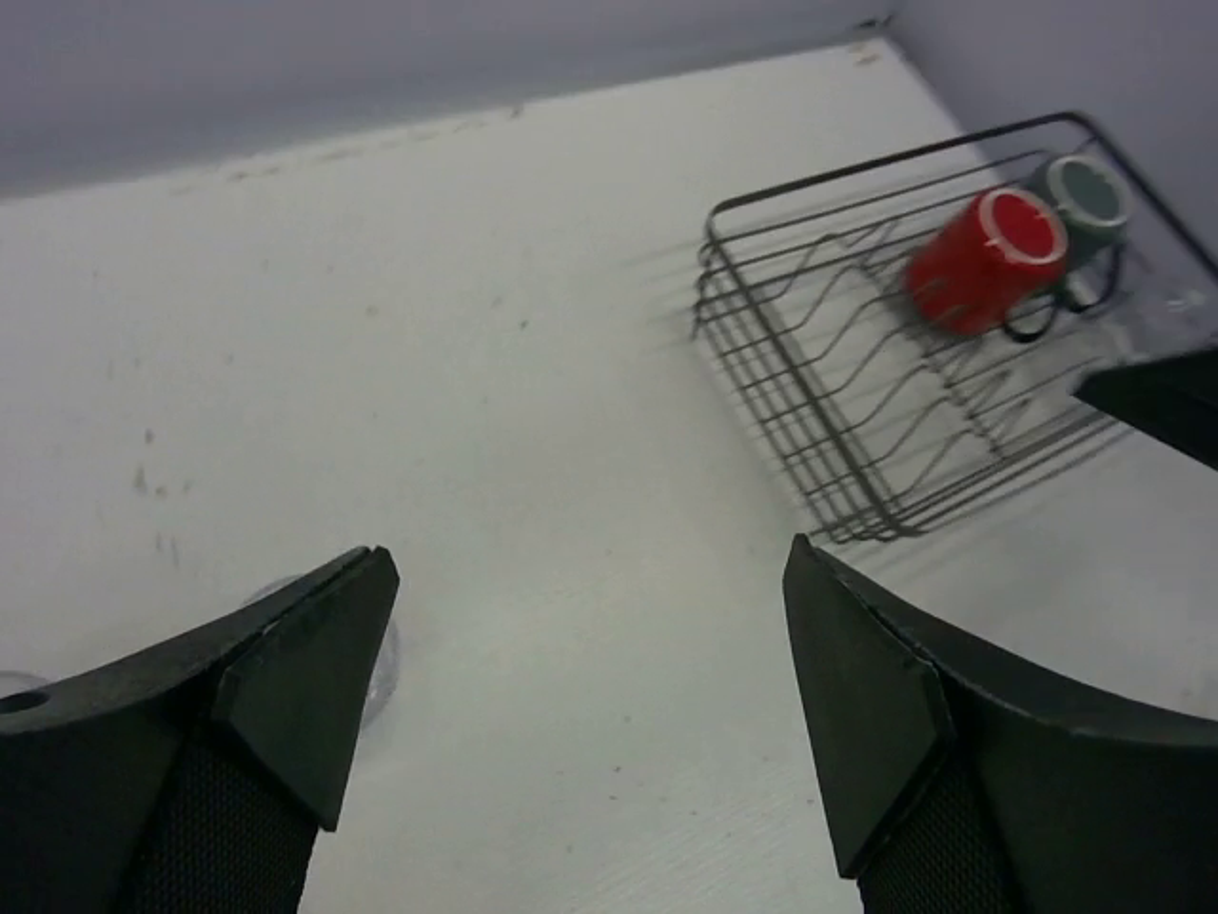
Query: In this gripper camera view, is the red cup too wide to fit between fingers that open to 36 mm? (yes/no)
Result: Yes.
Query: Compared to the dish rack at column 899, row 427, which way vertically is the red cup in the image, down or up?
Result: up
Query: Does the red cup need moving right or left to be centred horizontally in the frame?
Result: left
Query: Say right or left: which way should the dish rack at column 899, row 427 move to be centred horizontally in this photo?
Result: left
